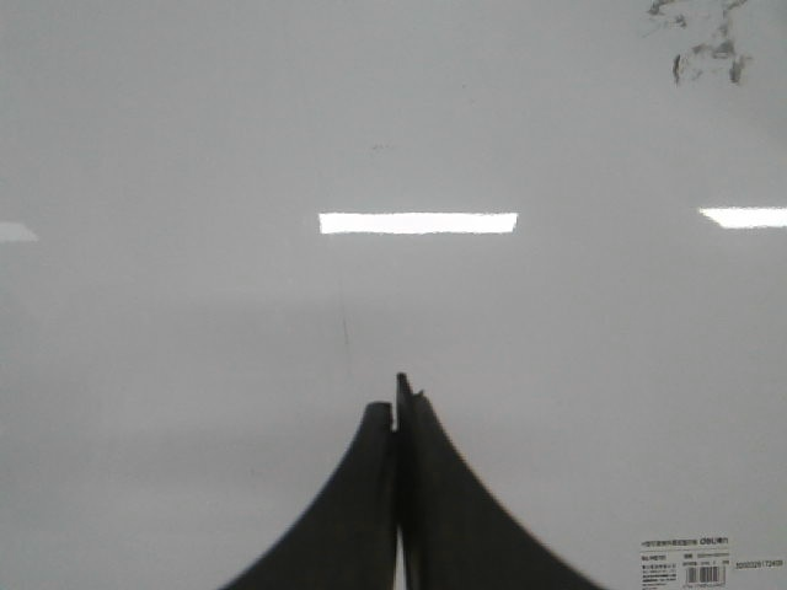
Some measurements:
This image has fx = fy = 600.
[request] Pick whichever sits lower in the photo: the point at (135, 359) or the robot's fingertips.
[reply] In the photo, the robot's fingertips appear lower than the point at (135, 359).
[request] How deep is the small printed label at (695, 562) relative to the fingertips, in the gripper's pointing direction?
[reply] Estimated 171 millimetres.
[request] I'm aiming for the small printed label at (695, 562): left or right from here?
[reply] Right, judging by the image.
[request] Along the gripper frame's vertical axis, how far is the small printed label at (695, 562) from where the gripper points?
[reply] You'd move 199 millimetres down.
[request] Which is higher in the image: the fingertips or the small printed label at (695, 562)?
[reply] The fingertips are higher in the image.
